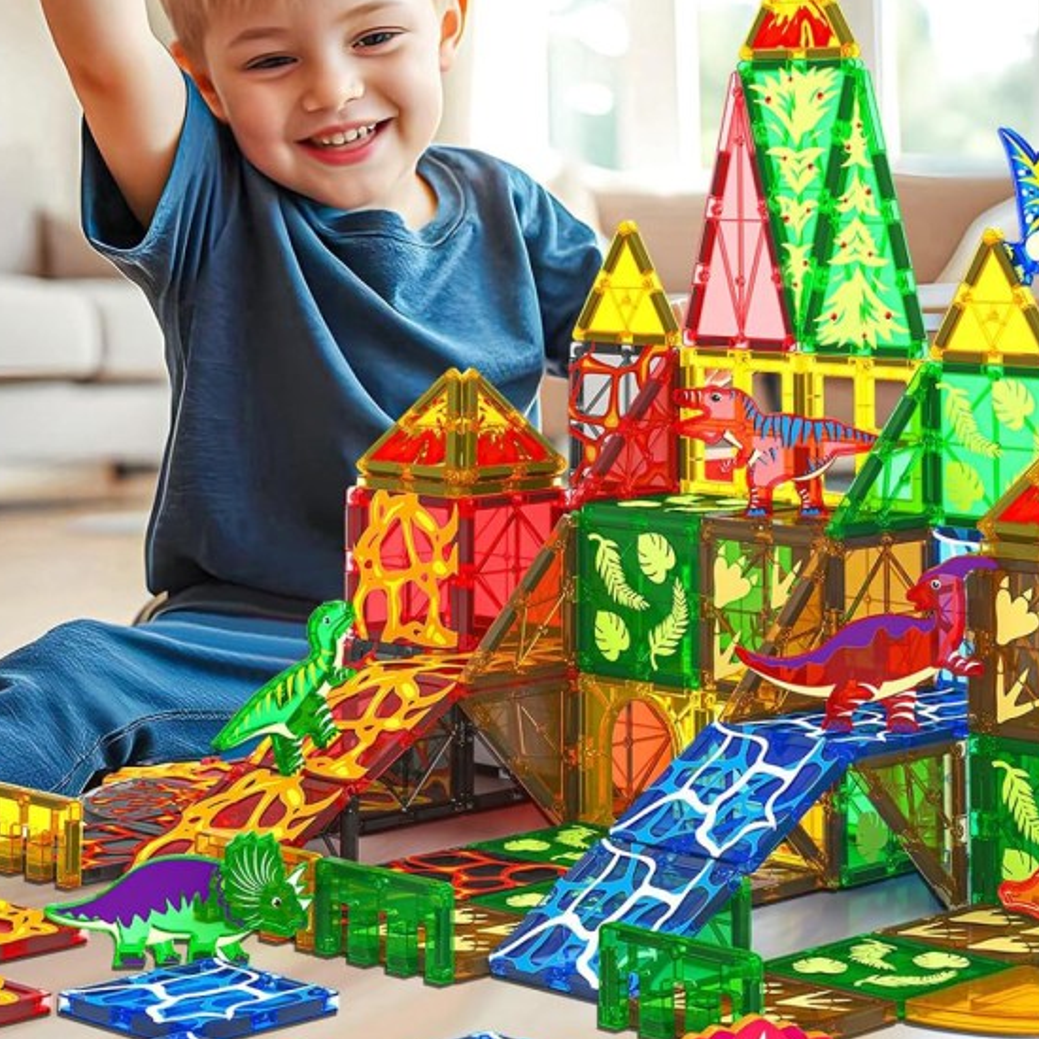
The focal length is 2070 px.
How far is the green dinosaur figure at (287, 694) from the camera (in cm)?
104.3
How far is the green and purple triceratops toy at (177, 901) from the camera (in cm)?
93.7
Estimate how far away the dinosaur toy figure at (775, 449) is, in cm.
106.3
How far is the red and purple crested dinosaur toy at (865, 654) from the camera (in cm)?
93.3
